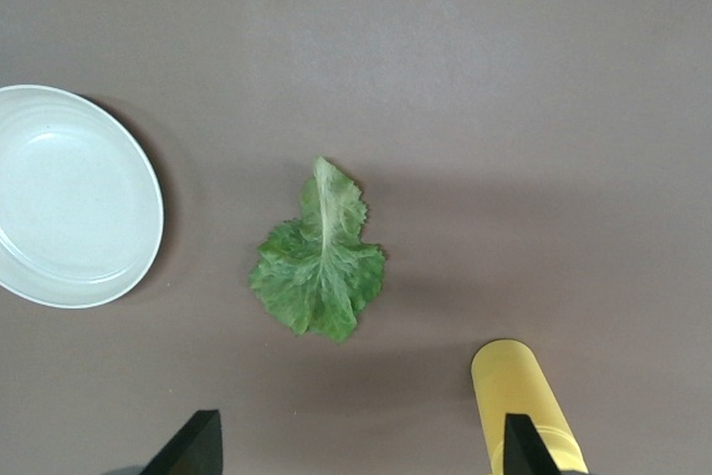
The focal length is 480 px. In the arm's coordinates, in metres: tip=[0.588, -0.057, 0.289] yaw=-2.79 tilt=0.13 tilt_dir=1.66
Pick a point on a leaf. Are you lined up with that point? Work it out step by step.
Leaf: pixel (314, 279)
Spot straight below the gripper: (394, 240)
Offset right in the image ≈ -0.073 m
Offset up in the image ≈ -0.032 m
Image right, in the arm's axes = (cos(yaw), sin(yaw)) = (cos(-2.79), sin(-2.79)) = (-0.939, -0.344)
Image up, in the arm's axes = (-sin(yaw), cos(yaw)) = (0.344, -0.939)
Move = offset right × image right + offset up × image up = -0.073 × (-0.939, -0.344) + (-0.032) × (0.344, -0.939) = (0.058, 0.055) m
Target = tip + move = (0.588, -0.057) + (0.058, 0.055) = (0.646, -0.002) m
Distance to move = √(0.058² + 0.055²) = 0.080 m
Lined up (within 0.02 m)? 0.080 ≥ 0.02, so no
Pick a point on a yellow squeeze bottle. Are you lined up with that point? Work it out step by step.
Yellow squeeze bottle: pixel (511, 384)
Spot straight below the gripper: (394, 240)
Offset right in the image ≈ 0.096 m
Offset up in the image ≈ -0.102 m
Image right, in the arm's axes = (cos(yaw), sin(yaw)) = (cos(-2.79), sin(-2.79)) = (-0.939, -0.344)
Image up, in the arm's axes = (-sin(yaw), cos(yaw)) = (0.344, -0.939)
Move = offset right × image right + offset up × image up = 0.096 × (-0.939, -0.344) + (-0.102) × (0.344, -0.939) = (-0.125, 0.063) m
Target = tip + move = (0.588, -0.057) + (-0.125, 0.063) = (0.463, 0.006) m
Distance to move = √((-0.125)² + 0.063²) = 0.140 m
Lined up (within 0.02 m)? 0.140 ≥ 0.02, so no
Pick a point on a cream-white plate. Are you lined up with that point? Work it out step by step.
Cream-white plate: pixel (80, 195)
Spot straight below the gripper: (394, 240)
Offset right in the image ≈ -0.290 m
Offset up in the image ≈ 0.047 m
Image right, in the arm's axes = (cos(yaw), sin(yaw)) = (cos(-2.79), sin(-2.79)) = (-0.939, -0.344)
Image up, in the arm's axes = (-sin(yaw), cos(yaw)) = (0.344, -0.939)
Move = offset right × image right + offset up × image up = -0.290 × (-0.939, -0.344) + 0.047 × (0.344, -0.939) = (0.288, 0.056) m
Target = tip + move = (0.588, -0.057) + (0.288, 0.056) = (0.876, -0.001) m
Distance to move = √(0.288² + 0.056²) = 0.293 m
Lined up (within 0.02 m)? 0.293 ≥ 0.02, so no
